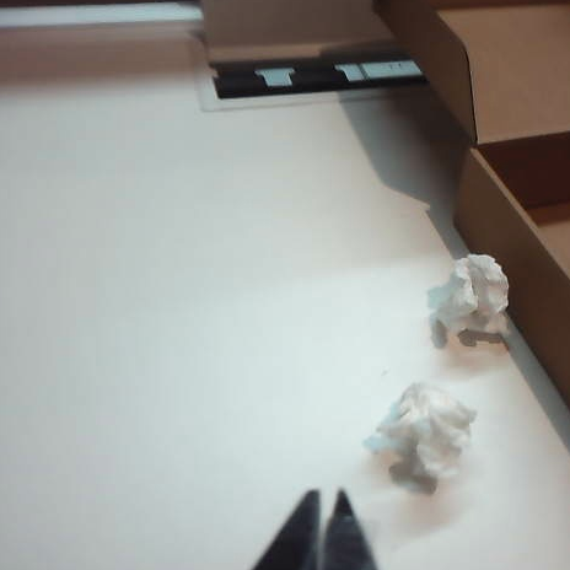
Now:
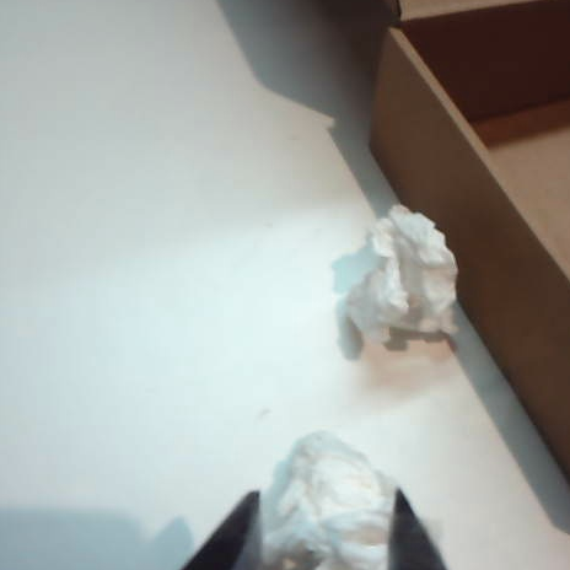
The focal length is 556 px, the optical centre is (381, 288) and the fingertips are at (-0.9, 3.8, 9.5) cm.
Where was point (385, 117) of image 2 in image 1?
[464, 203]
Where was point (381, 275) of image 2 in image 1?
[460, 290]
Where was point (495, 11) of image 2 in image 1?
[540, 139]
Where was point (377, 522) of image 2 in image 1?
[460, 415]
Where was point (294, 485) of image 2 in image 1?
[407, 400]
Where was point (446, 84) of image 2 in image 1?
[507, 183]
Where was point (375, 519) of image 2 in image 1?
[455, 413]
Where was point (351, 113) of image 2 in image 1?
[441, 201]
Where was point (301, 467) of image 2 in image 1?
[410, 393]
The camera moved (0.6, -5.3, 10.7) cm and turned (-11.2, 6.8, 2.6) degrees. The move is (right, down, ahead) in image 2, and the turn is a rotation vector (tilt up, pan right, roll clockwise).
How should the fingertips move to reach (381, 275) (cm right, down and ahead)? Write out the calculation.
Same point in image 1: (460, 290)
Lens distortion: small
With the camera's turn undone = (460, 290) rotated by (11.2, -6.8, -2.6) degrees = (392, 178)
Disparity in y = 178 - 275 = -97 px
Pixels from centre = 178 - 288 = -110 px
Depth = (focal length × move down - pixels from centre × move ahead) / disparity = (556 × (-5.3) - (-110) × 10.7) / (-97) = (-2946.8 - (-1177)) / (-97) = -1769.8 / (-97) = 18.2 cm
Right of the camera = (x - centre x) × depth / focal length = (381 - 381) × 18.2 / 556 = 0.0 cm
Down from the camera = (y - centre y) × depth / focal length = (275 - 288) × 18.2 / 556 = -0.4 cm
From the fingertips = (right, down, depth) - fingertips = (0.0, -0.4, 18.2) - (-0.9, 3.8, 9.5) = (0.9, -4.2, 8.7) cm
Between the fingers? no
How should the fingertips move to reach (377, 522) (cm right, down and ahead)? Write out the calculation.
Same point in image 1: (460, 415)
Lens distortion: small
With the camera's turn undone = (460, 415) rotated by (11.2, -6.8, -2.6) degrees = (395, 301)
Disparity in y = 301 - 522 = -221 px
Pixels from centre = 301 - 288 = 13 px
Depth = (focal length × move down - pixels from centre × move ahead) / disparity = (556 × (-5.3) - 13 × 10.7) / (-221) = (-2946.8 - 139.1) / (-221) = -3085.9 / (-221) = 14.0 cm
Right of the camera = (x - centre x) × depth / focal length = (377 - 381) × 14.0 / 556 = -0.1 cm
Down from the camera = (y - centre y) × depth / focal length = (522 - 288) × 14.0 / 556 = 5.9 cm
From the fingertips = (right, down, depth) - fingertips = (-0.1, 5.9, 14.0) - (-0.9, 3.8, 9.5) = (0.8, 2.1, 4.5) cm
Between the fingers? no
